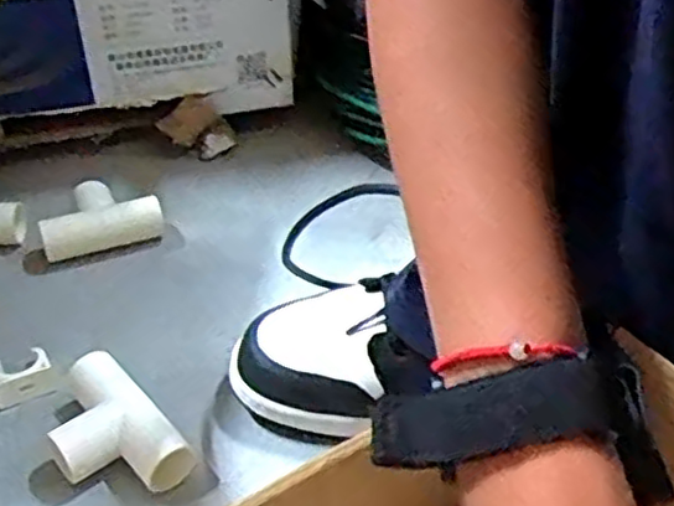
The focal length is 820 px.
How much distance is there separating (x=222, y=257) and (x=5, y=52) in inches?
8.55

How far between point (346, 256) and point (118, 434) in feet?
0.718

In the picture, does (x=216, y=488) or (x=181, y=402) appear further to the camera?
(x=181, y=402)

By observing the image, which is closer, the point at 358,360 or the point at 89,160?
the point at 358,360

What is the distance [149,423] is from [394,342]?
13.3 centimetres

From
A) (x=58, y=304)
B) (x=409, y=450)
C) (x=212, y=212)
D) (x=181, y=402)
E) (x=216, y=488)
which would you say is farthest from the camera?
(x=212, y=212)

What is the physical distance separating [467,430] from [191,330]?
11.84 inches

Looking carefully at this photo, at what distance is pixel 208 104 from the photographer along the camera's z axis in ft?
2.107

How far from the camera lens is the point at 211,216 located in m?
0.599

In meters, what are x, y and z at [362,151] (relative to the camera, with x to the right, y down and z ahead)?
(0.020, -0.081, 0.656)

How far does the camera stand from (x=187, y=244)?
22.63 inches

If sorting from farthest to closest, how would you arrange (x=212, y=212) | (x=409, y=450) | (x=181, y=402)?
(x=212, y=212)
(x=181, y=402)
(x=409, y=450)

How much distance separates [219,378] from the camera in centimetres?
49.3

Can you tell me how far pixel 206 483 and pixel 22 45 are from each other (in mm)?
350

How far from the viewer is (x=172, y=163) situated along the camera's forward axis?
644mm

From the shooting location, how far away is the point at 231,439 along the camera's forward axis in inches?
17.61

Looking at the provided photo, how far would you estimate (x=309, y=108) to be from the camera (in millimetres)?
667

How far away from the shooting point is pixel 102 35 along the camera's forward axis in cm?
59.4

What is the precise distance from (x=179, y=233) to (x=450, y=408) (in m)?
0.361

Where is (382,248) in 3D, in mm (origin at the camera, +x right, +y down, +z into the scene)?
(32, -3, 579)

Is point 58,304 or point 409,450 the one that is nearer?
point 409,450

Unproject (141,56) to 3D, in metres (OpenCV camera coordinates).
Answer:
(-0.147, -0.147, 0.611)

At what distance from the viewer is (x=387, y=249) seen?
57.7 cm
